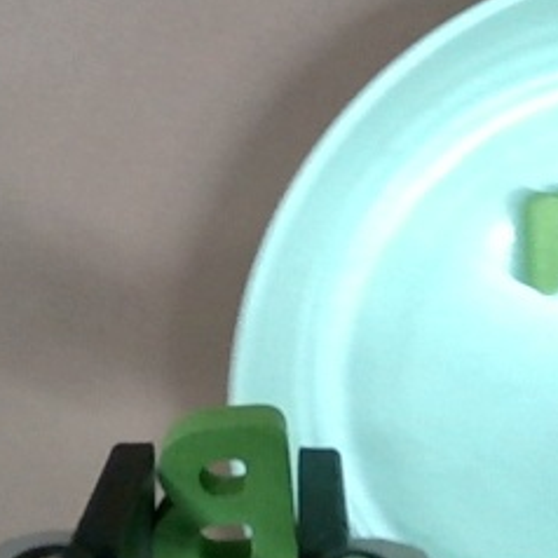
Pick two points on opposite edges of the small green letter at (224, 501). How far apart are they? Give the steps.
True size ≈ 2.0 cm
Opposite edges: (167, 501), (291, 501)
Size in pixels = 291 - 167 = 124 px
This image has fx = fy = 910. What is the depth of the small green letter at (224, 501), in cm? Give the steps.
Distance from the camera = focal length · true size / size in pixels = 910 · 2.0 / 124 = 14.7 cm
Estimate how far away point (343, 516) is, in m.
0.136
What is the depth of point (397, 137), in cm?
20.5
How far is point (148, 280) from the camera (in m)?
0.217
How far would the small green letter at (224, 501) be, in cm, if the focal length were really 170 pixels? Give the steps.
Distance from the camera = focal length · true size / size in pixels = 170 · 2.0 / 124 = 2.7 cm
